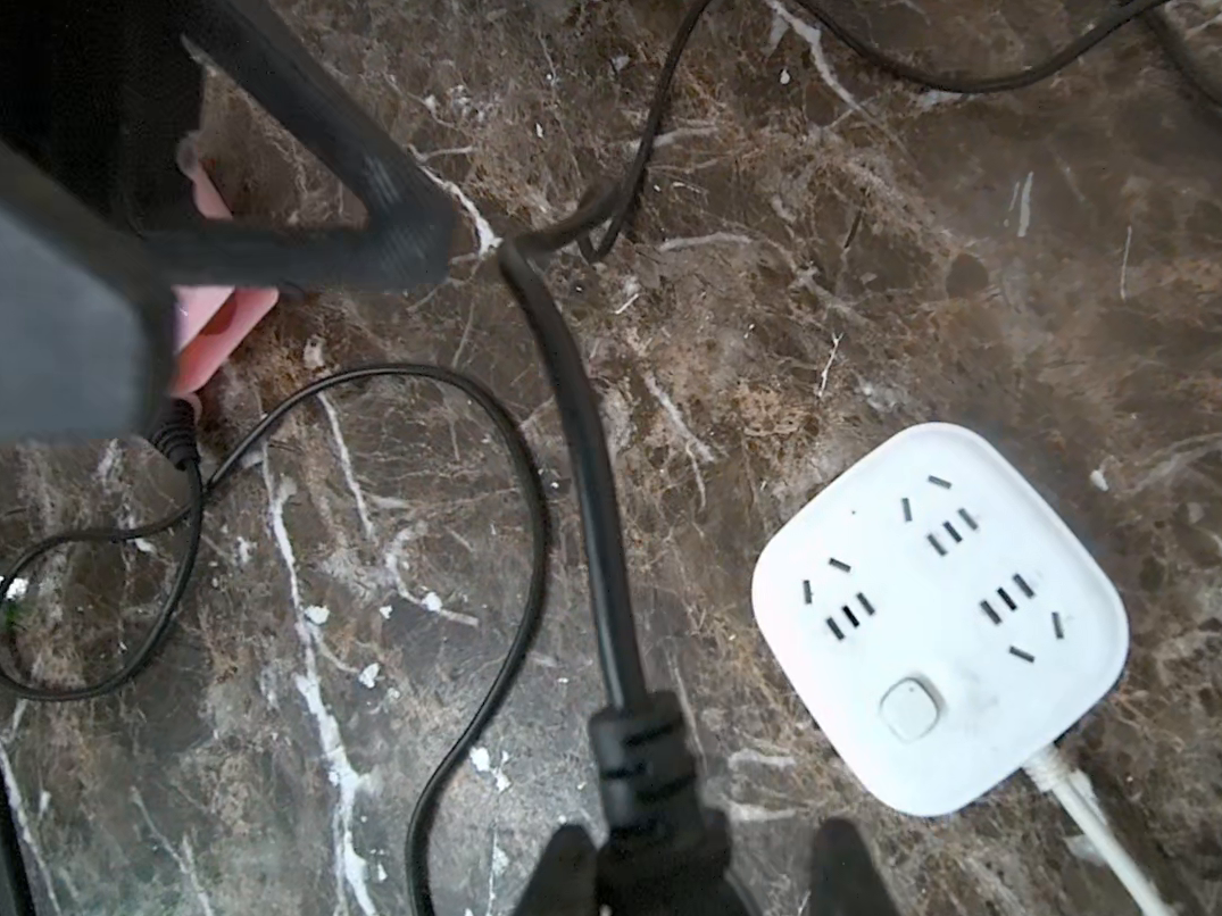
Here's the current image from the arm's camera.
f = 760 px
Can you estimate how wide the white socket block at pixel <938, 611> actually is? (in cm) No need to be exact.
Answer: 10 centimetres
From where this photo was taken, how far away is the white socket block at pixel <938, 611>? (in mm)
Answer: 243 millimetres
